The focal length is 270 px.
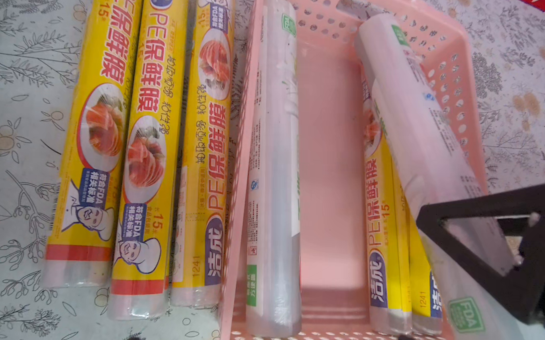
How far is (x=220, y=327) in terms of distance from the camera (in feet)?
0.52

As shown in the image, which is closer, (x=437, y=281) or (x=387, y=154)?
(x=437, y=281)

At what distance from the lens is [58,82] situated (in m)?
0.24

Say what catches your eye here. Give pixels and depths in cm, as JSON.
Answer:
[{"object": "white plastic wrap roll", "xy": [418, 121], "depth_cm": 22.0}, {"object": "white-silver roll", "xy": [275, 175], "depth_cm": 23.4}]

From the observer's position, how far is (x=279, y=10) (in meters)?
0.28

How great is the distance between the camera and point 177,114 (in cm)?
24.0

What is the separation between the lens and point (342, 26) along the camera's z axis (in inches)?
12.72

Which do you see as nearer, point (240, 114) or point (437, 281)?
point (437, 281)

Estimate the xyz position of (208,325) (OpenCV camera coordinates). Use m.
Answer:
(-0.056, 0.128, 0.224)

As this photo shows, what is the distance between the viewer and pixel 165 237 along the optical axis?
0.676 ft

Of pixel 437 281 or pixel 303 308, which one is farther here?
pixel 303 308

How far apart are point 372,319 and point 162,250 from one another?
205 millimetres

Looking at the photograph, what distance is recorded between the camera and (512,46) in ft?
1.64

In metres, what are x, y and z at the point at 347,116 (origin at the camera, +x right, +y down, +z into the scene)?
(0.091, -0.060, 0.332)

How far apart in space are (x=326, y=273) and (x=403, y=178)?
11.8 cm

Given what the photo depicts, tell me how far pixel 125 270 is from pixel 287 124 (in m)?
0.17

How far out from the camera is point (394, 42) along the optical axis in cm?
26.7
